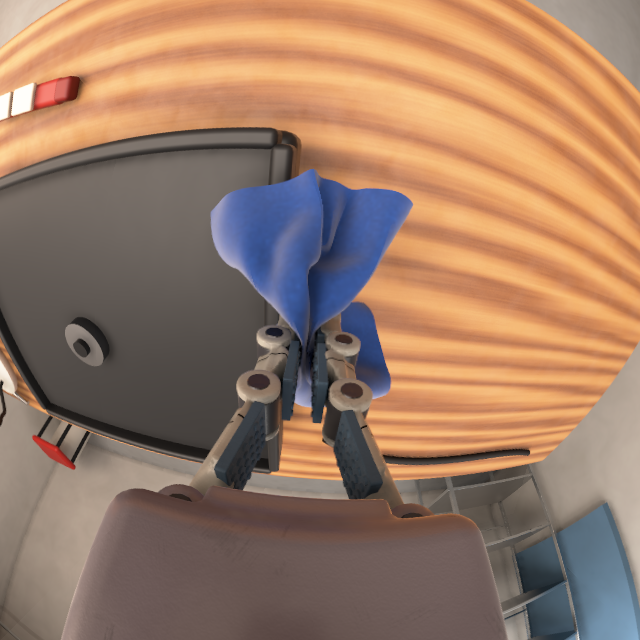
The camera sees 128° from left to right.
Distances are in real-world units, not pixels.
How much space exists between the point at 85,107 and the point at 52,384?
0.408 metres

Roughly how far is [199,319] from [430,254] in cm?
23.4

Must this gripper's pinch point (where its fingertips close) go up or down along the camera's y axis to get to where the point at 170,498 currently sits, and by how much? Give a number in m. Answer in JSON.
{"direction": "down", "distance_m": 0.024}

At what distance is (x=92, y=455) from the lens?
2.046 metres

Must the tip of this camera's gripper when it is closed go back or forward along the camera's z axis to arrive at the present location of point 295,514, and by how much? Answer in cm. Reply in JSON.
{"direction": "back", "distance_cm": 9.4}

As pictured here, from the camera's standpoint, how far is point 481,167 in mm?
222

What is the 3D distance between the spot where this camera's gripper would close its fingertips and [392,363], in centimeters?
24.7

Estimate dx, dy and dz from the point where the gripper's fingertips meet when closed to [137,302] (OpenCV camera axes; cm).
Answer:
(-16.3, -2.7, 8.8)

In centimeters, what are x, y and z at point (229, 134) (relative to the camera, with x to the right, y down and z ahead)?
(-5.3, -10.9, 13.8)

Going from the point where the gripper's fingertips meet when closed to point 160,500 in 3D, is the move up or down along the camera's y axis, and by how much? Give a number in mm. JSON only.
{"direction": "down", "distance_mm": 23}

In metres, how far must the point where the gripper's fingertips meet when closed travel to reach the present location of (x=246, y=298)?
0.104

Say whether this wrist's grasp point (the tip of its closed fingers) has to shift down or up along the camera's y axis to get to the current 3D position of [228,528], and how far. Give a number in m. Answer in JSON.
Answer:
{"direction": "down", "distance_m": 0.025}

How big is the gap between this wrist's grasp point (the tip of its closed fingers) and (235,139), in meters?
0.125

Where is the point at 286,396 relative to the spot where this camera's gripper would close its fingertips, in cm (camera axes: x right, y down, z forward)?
(-0.6, 1.7, -3.9)

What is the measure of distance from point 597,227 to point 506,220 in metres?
0.167

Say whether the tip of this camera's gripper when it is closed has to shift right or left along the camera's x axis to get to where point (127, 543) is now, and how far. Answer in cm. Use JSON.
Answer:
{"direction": "left", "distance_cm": 2.6}

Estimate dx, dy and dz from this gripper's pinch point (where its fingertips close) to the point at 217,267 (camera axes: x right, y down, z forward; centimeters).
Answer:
(-7.3, -5.1, 6.9)

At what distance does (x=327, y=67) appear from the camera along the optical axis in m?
0.179

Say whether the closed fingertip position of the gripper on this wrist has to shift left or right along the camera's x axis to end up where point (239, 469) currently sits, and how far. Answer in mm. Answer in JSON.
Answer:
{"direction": "left", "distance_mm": 17}

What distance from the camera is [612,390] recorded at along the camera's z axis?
1126mm
